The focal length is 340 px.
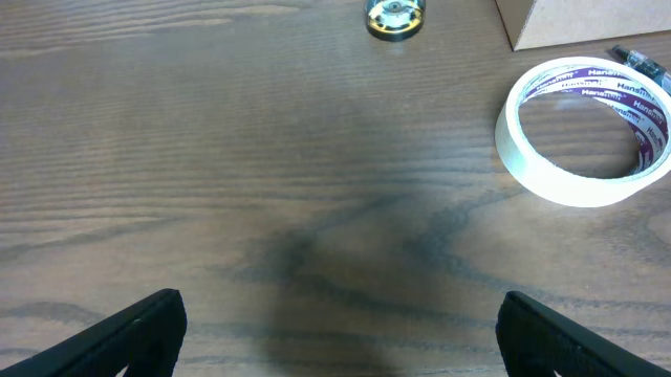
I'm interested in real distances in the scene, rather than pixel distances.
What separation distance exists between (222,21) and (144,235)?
19.5 cm

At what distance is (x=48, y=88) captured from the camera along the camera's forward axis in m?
0.294

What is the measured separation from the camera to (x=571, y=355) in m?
0.066

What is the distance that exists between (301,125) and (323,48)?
7.2 cm

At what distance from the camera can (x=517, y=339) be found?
0.281ft

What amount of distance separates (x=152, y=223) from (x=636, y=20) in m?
0.350

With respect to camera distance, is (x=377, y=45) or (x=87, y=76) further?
(x=87, y=76)

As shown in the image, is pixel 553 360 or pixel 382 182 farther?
pixel 382 182

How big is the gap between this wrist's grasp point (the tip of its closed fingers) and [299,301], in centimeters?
10.7

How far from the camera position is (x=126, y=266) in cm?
21.8

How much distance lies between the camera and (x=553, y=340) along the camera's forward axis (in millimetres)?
72

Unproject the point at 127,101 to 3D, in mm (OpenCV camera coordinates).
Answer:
(-172, -72, 276)

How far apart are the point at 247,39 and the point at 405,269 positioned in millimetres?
225

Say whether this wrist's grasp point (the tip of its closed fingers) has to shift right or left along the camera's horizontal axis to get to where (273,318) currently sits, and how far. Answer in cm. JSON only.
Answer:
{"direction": "left", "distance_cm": 3.6}

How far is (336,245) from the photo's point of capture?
20.5cm

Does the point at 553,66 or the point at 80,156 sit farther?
the point at 80,156

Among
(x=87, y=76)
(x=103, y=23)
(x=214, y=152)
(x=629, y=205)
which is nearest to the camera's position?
(x=629, y=205)

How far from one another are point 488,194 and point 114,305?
239 mm

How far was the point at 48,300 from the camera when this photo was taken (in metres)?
0.216

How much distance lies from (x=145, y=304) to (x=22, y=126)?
30.5 centimetres

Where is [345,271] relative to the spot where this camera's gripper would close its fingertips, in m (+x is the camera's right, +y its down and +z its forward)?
(0.005, 0.014, 0.103)

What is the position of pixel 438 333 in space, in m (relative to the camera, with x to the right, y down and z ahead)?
(0.053, 0.076, 0.179)

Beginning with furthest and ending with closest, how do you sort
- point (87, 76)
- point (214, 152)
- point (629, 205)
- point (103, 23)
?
point (103, 23) → point (87, 76) → point (214, 152) → point (629, 205)

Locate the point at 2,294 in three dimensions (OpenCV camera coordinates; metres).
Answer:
(-0.221, 0.070, 0.222)

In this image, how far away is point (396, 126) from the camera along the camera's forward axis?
0.760 feet

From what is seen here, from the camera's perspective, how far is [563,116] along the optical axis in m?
0.218

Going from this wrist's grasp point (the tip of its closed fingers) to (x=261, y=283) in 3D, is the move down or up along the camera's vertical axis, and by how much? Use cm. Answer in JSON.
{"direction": "down", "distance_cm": 2.2}
